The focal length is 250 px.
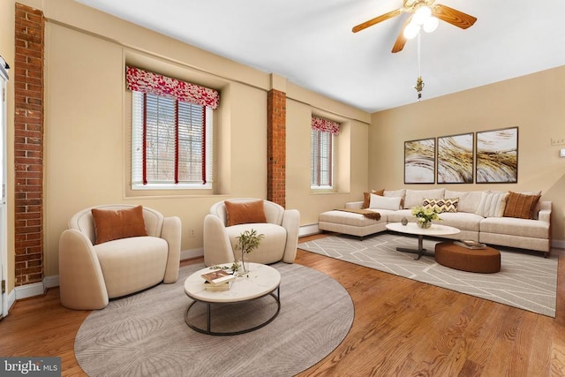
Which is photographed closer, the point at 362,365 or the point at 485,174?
the point at 362,365

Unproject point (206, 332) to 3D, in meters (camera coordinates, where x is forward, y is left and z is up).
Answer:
(1.71, 0.52, -0.98)

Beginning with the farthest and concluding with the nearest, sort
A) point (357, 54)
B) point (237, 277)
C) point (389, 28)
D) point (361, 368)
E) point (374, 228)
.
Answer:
1. point (374, 228)
2. point (357, 54)
3. point (389, 28)
4. point (237, 277)
5. point (361, 368)

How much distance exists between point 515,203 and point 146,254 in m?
5.38

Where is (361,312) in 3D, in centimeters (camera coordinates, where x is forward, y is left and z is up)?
(203, -64, -100)

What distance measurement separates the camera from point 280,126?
14.9 ft

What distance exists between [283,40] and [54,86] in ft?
8.61

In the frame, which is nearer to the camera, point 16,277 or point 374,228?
point 16,277

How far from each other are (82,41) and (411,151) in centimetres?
618

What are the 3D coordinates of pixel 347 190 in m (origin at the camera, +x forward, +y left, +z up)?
(6.27, -1.62, -0.04)

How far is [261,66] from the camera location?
4.13m

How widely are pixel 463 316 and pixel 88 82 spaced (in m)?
4.24

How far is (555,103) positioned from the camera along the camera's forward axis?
164 inches

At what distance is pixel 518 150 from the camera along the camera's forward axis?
4539 millimetres

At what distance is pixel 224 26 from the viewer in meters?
3.03

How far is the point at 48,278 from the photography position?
251cm

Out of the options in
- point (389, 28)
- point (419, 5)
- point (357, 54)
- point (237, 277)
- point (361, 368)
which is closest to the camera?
point (361, 368)

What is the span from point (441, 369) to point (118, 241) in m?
2.73

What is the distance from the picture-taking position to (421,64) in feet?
13.0

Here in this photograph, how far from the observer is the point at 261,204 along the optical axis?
3.73 meters

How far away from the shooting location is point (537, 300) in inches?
87.2

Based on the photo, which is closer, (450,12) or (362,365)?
(362,365)

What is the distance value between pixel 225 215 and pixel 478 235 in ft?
13.3
